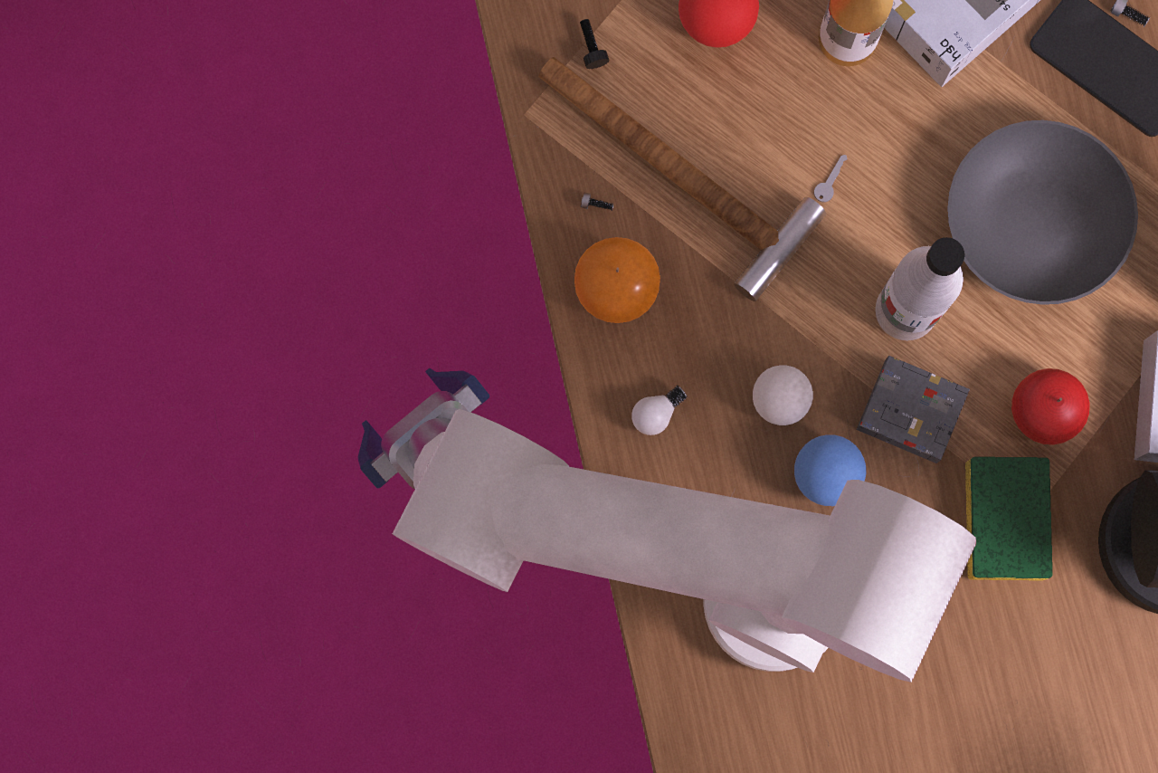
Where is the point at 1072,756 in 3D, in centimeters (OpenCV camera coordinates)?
(45.8, 34.3, 188.5)

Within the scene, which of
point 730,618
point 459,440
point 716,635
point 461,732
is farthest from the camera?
point 461,732

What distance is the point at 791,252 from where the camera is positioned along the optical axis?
1.946 m

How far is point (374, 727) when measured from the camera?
8.833 feet

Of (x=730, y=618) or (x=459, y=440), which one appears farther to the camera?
(x=730, y=618)

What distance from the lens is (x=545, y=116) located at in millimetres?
1993

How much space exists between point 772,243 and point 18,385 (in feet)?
4.166

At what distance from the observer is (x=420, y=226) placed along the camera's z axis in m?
2.806

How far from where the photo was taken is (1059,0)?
2.008m

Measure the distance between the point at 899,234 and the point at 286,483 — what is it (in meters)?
1.088

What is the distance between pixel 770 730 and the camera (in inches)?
74.46

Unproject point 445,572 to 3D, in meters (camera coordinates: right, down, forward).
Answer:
(-0.179, 0.250, 2.726)

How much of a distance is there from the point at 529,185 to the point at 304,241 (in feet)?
2.911

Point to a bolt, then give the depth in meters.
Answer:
(595, 203), 1.967 meters

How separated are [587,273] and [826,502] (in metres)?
0.308

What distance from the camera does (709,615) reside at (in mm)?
1876

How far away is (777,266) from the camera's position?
194.2 centimetres

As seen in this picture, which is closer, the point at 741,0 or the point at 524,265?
the point at 741,0
